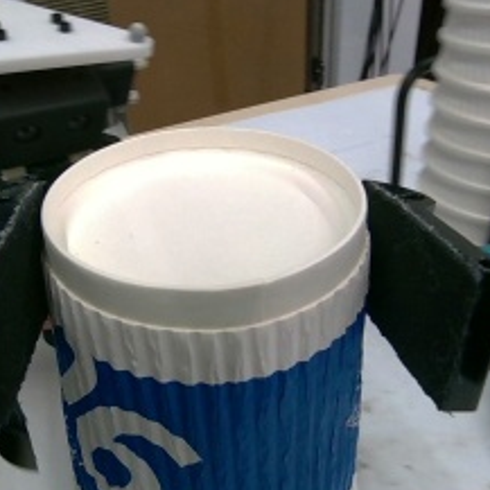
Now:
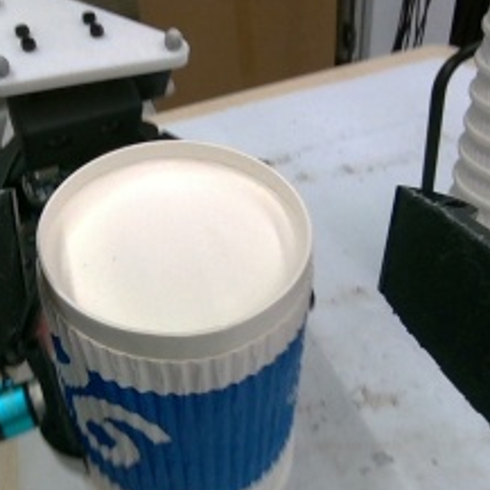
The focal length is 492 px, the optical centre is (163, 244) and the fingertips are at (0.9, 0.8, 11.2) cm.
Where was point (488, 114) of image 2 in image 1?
[450, 119]
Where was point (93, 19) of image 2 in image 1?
[61, 18]
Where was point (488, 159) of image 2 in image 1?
[452, 164]
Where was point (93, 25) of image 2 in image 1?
[61, 23]
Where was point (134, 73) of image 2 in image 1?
[101, 61]
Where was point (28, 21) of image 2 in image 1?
out of view
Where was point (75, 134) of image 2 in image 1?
[44, 126]
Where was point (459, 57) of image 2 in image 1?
[418, 69]
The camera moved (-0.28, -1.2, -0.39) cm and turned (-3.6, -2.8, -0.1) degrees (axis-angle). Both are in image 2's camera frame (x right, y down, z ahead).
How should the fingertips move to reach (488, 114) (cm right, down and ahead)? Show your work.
Same point in image 1: (450, 119)
Lens distortion: small
Without the rotation = (450, 119) rotated by (3.6, 2.8, 0.1) degrees = (489, 82)
Disparity in y = 82 − 114 = -32 px
Pixels from centre = 82 − 244 = -162 px
Depth = (focal length × move down − pixels from centre × move ahead) ÷ disparity = (492 × (-1.2) − (-162) × (-0.39)) ÷ (-32) = (-590.4 − 63.18) ÷ (-32) = -653.58 ÷ (-32) = 20.4 cm
Right of the camera ≈ 13.6 cm
Down from the camera ≈ -5.5 cm
Offset = (right, down, depth) − fingertips = (13.6, -5.5, 20.4) − (0.9, 0.8, 11.2) = (12.7, -6.3, 9.2) cm
Is that point where the fingertips would close? no
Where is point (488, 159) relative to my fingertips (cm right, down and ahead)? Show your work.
Same point in image 1: (452, 164)
Lens distortion: small
Without the rotation = (452, 164) rotated by (3.6, 2.8, 0.1) degrees = (489, 129)
Disparity in y = 129 − 159 = -30 px
Pixels from centre = 129 − 244 = -115 px
Depth = (focal length × move down − pixels from centre × move ahead) ÷ disparity = (492 × (-1.2) − (-115) × (-0.39)) ÷ (-30) = (-590.4 − 44.85) ÷ (-30) = -635.25 ÷ (-30) = 21.2 cm
Right of the camera ≈ 14.2 cm
Down from the camera ≈ -3.7 cm
Offset = (right, down, depth) − fingertips = (14.2, -3.7, 21.2) − (0.9, 0.8, 11.2) = (13.3, -4.5, 10.0) cm
Is that point where the fingertips would close? no
